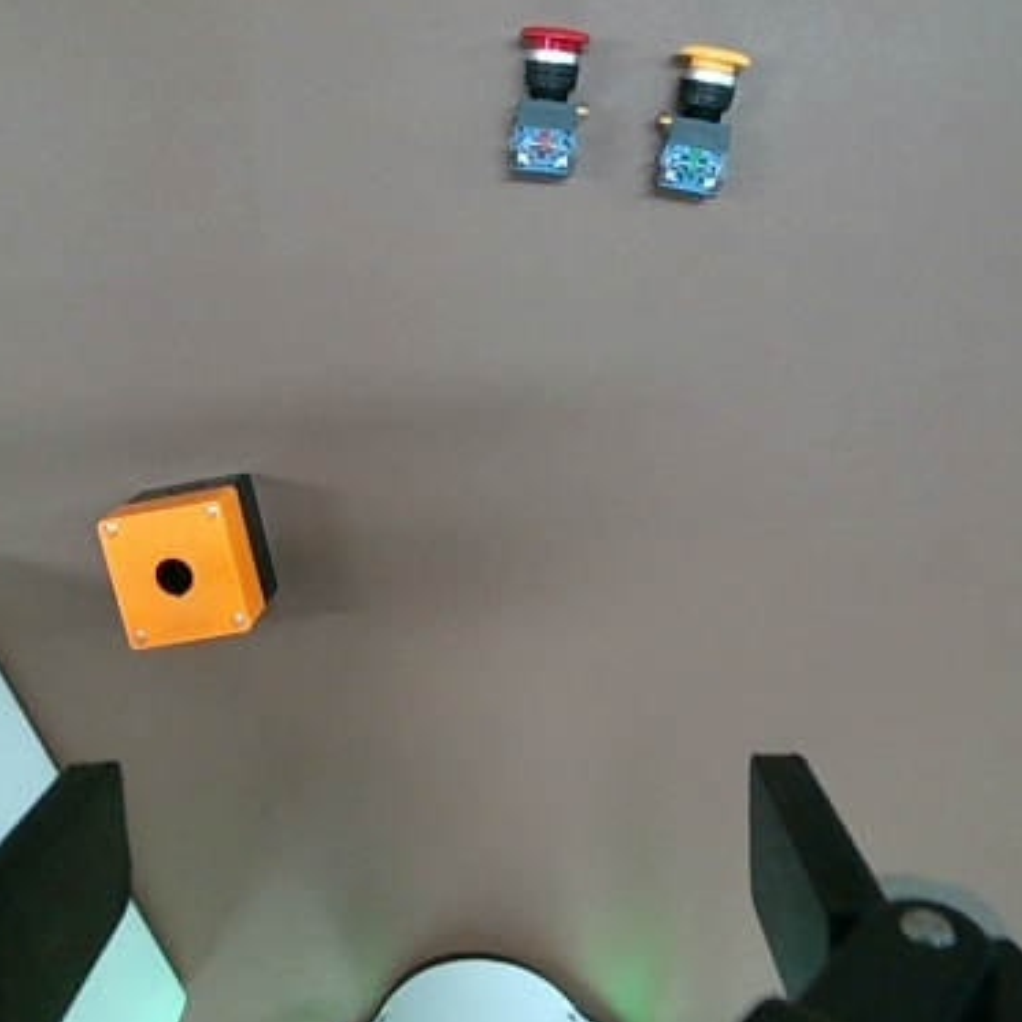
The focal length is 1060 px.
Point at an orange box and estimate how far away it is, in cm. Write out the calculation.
Location: (187, 552)
Edges: (113, 581), (267, 544)
Apparent size = √((267 - 113)² + (581 - 544)²) = 158 px
True size ≈ 8.8 cm
Distance from the camera = focal length × true size / apparent size = 1060 × 8.8 / 158 = 59.0 cm
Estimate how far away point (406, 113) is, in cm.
59.6
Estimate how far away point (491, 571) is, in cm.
64.4
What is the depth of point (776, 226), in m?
0.60
